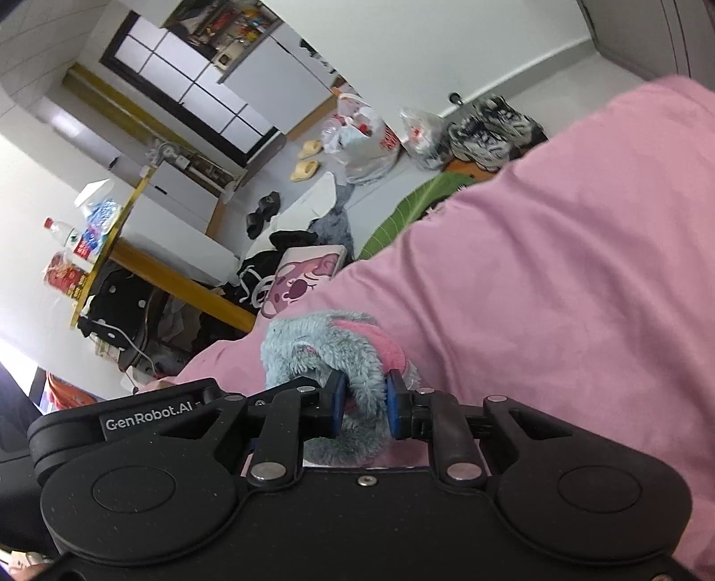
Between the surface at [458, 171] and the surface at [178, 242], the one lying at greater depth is the surface at [178, 242].
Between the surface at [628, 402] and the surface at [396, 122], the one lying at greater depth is the surface at [396, 122].
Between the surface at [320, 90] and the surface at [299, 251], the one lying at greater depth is the surface at [320, 90].
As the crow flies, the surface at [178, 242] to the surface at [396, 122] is 1183 millimetres.
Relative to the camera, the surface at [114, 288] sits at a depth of 1104 millimetres.
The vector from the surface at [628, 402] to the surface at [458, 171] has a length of 962 millimetres.
